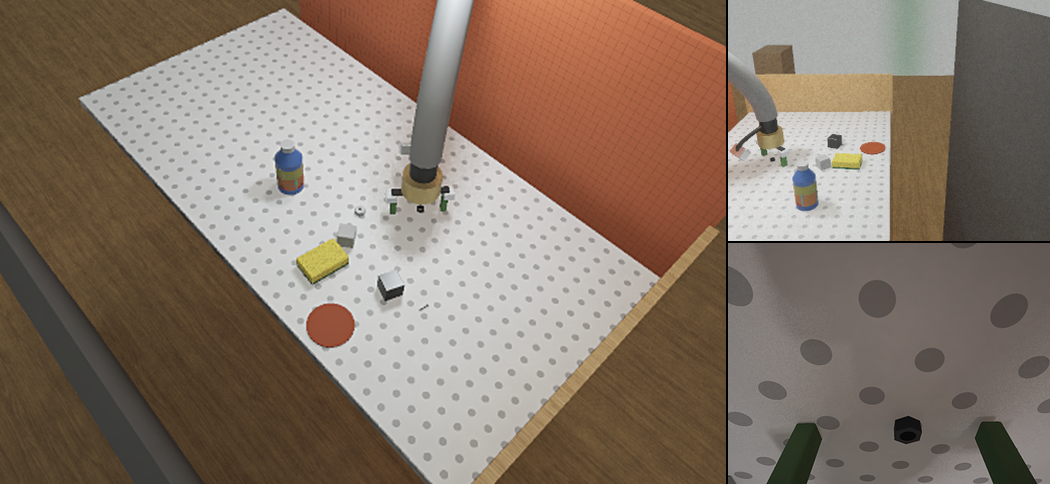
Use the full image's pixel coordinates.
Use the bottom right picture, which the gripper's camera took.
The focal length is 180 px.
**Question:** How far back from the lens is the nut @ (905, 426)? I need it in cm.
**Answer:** 10.8 cm, roughly.

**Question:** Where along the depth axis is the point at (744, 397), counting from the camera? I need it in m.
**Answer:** It's roughly 0.102 m from the lens.

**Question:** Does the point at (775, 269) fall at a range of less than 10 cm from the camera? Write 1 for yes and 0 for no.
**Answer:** 1

